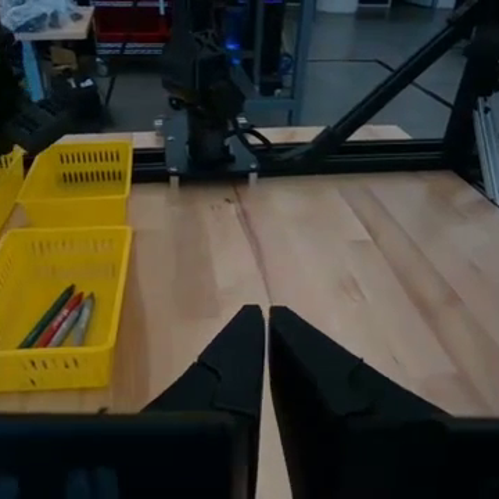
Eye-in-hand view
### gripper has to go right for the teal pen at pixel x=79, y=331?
Nope

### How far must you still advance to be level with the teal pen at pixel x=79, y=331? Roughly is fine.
Approximately 23 centimetres

